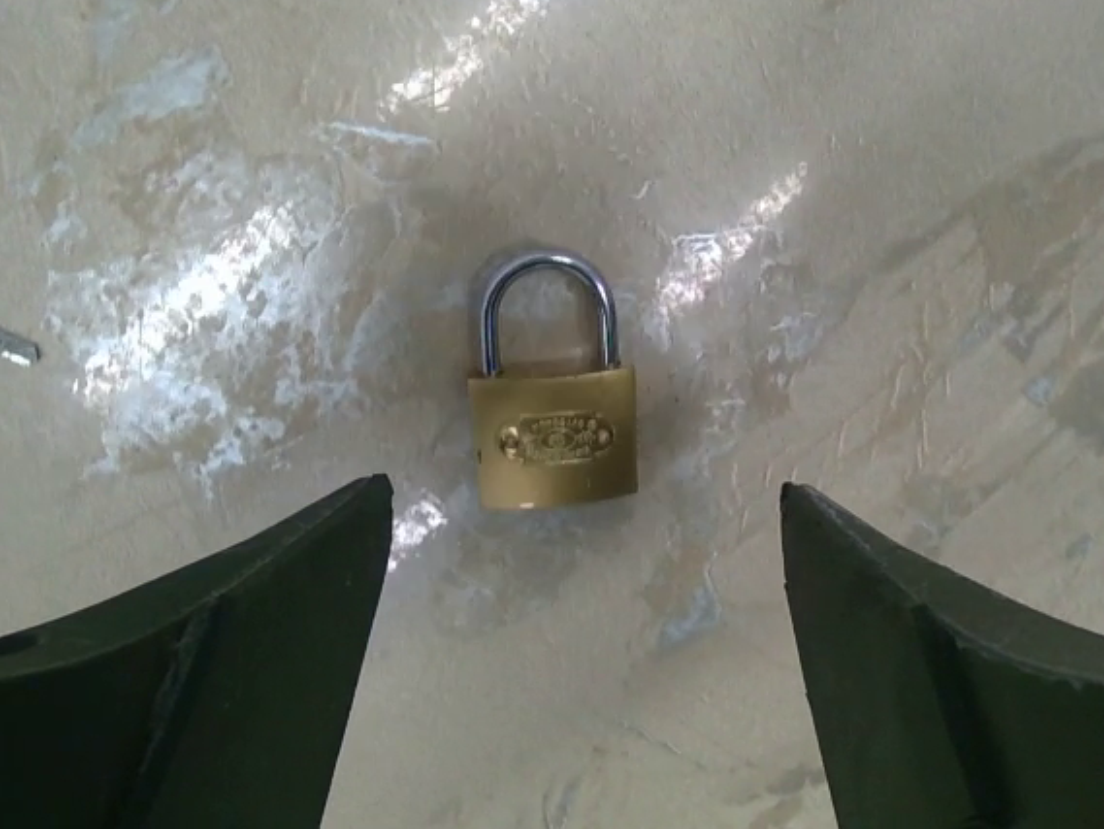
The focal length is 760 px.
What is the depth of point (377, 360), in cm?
16.7
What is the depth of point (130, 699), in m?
0.07
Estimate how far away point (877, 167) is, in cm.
17.5
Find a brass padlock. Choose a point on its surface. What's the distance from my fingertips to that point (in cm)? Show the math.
Where the fingertips would meet: at (583, 494), depth ≈ 14.8 cm
Brass padlock: at (555, 435), depth ≈ 16.7 cm
Ahead = object depth − fingertip depth = 16.7 − 14.8 = 1.9 cm
Right of the fingertips ≈ -0.7 cm
Down from the fingertips ≈ -1.0 cm
Straight-line distance = √(ahead² + right² + down²) = √(1.9² + (-0.7)² + (-1.0)²) = 2.3 cm
